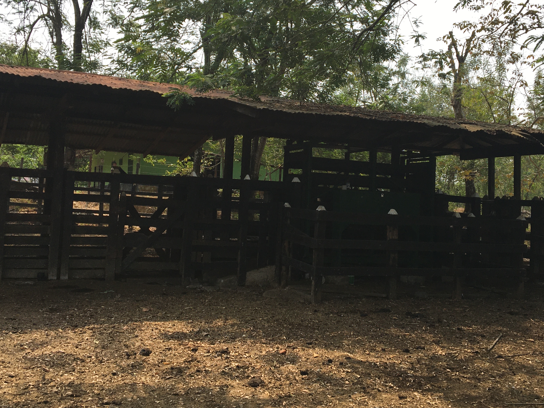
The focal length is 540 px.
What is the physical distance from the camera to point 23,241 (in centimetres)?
876

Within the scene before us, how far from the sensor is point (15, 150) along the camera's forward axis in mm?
24792

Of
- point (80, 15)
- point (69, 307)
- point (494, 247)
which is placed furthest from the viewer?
point (80, 15)

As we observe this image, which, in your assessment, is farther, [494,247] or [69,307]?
[494,247]

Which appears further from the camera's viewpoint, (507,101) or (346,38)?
(507,101)

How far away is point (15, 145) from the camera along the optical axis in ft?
81.7

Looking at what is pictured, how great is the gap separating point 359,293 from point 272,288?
4.77ft

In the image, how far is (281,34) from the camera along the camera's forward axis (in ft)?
26.8

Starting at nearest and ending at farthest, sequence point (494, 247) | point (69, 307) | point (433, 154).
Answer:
point (69, 307)
point (494, 247)
point (433, 154)

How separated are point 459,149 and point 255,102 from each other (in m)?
5.42

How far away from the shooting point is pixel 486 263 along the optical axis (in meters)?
10.5

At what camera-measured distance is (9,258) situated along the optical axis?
8.62m

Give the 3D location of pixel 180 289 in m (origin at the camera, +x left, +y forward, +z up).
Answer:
(1.48, 8.85, -1.38)

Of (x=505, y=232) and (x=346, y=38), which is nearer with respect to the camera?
(x=346, y=38)

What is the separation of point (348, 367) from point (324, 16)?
19.5 ft

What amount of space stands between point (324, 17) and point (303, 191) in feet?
9.93

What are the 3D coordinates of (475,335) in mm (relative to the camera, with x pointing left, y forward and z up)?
(-2485, 6528, -1593)

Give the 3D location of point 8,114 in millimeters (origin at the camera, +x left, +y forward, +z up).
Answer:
(4633, 9552, 1586)

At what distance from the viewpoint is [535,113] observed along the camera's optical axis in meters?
22.0

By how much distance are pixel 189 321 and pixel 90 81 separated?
394 centimetres

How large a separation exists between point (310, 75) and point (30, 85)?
13.8 ft

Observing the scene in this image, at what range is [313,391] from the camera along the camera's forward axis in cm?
448

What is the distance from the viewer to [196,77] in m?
8.10
